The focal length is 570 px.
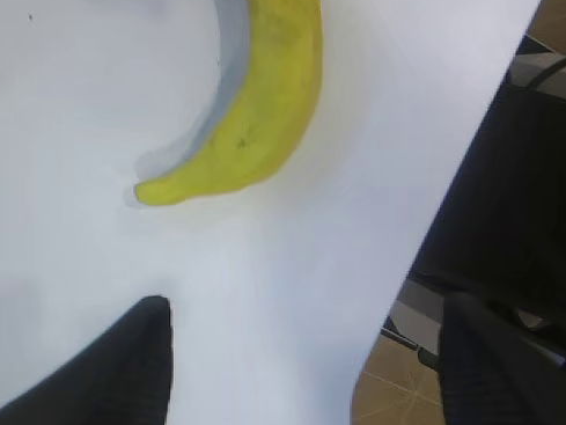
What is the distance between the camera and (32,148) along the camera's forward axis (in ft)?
0.89

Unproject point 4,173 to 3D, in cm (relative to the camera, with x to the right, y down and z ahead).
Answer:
(-13.1, -1.9, 27.3)

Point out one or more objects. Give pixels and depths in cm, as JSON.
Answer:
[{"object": "yellow banana", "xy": [269, 78], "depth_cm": 24.4}]

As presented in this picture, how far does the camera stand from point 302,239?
11.41 inches

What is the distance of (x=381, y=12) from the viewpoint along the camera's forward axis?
275 millimetres

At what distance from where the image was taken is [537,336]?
626 millimetres

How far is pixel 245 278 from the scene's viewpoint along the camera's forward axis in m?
0.29

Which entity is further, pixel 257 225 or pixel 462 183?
pixel 462 183

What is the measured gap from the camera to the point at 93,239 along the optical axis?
0.28 meters

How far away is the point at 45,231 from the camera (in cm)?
27.8

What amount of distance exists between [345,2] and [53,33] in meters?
0.14

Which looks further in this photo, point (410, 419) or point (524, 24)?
point (410, 419)

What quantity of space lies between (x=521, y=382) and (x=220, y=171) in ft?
0.61

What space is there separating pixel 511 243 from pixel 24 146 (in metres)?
0.50

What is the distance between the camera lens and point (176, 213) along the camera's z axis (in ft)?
0.93

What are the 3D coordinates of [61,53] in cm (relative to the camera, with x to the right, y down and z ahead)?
(-10.3, -7.4, 26.6)

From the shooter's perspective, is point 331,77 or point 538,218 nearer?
point 331,77

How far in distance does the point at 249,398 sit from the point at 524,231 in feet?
1.36
